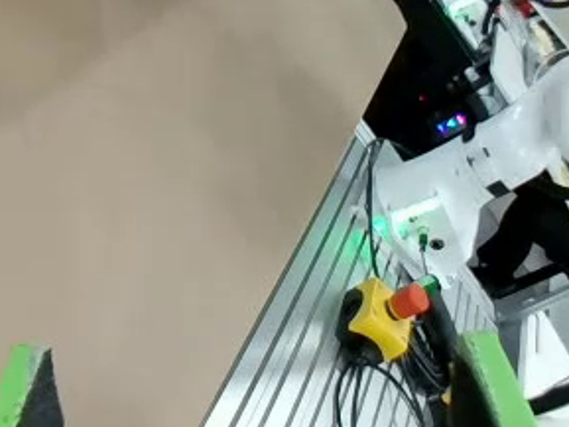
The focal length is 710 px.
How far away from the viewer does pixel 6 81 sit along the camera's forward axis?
41.8 centimetres

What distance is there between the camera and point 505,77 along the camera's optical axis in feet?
6.983

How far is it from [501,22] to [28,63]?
2183 millimetres

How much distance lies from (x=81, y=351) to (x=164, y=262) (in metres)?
0.099

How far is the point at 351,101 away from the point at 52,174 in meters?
0.463

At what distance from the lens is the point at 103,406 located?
37.5cm

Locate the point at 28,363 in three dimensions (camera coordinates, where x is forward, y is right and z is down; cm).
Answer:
(12.7, -4.8, 2.9)

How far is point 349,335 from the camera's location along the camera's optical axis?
2.807ft

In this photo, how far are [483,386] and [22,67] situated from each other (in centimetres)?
39.2

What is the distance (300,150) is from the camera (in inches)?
26.28

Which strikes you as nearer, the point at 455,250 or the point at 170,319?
the point at 170,319

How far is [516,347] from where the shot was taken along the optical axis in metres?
1.225

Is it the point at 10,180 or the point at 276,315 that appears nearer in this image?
the point at 10,180

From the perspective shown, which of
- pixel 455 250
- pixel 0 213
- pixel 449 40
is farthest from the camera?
pixel 449 40

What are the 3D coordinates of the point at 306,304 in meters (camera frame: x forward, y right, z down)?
(0.824, 0.025, 0.105)

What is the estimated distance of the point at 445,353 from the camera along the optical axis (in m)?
0.969

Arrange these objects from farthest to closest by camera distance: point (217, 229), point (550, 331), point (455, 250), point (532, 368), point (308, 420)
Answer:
1. point (550, 331)
2. point (532, 368)
3. point (455, 250)
4. point (308, 420)
5. point (217, 229)

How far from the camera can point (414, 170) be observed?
1063mm

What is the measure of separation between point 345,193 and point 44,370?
35.02 inches

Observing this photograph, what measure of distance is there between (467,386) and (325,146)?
59.5cm

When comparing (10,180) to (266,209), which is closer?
(10,180)

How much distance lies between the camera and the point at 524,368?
1.178m

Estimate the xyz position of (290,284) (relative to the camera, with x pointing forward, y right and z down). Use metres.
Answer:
(0.814, 0.007, 0.081)
